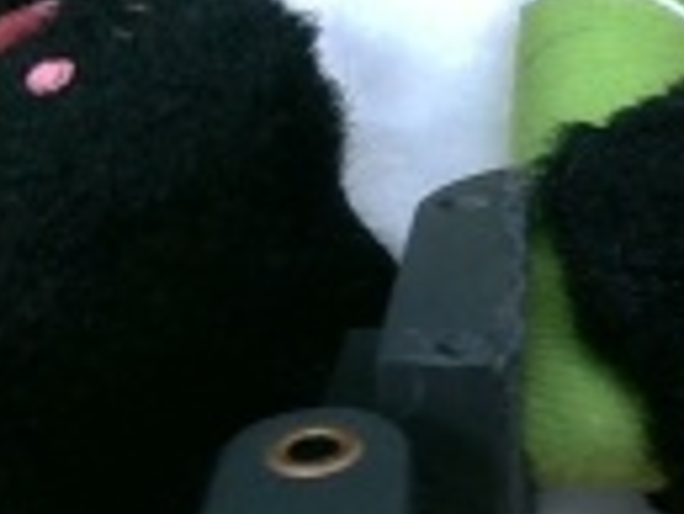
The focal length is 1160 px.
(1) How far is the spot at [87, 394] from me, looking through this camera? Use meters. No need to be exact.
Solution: Somewhere near 0.11 meters.
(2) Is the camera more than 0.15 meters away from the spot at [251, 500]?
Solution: No
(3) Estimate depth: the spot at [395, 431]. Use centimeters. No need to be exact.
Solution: Approximately 7 centimeters.
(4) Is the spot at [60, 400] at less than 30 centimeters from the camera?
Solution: Yes
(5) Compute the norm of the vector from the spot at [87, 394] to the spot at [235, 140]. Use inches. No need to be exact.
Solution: Close to 1 inch.
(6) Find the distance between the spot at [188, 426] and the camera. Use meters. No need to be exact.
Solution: It's 0.11 meters away.
